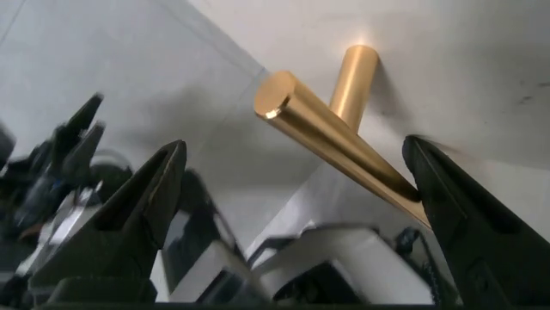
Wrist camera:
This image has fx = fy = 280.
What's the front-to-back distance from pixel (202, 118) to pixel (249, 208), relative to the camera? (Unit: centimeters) 25.9
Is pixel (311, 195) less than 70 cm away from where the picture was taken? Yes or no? no
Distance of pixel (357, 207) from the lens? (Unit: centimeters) 81.4
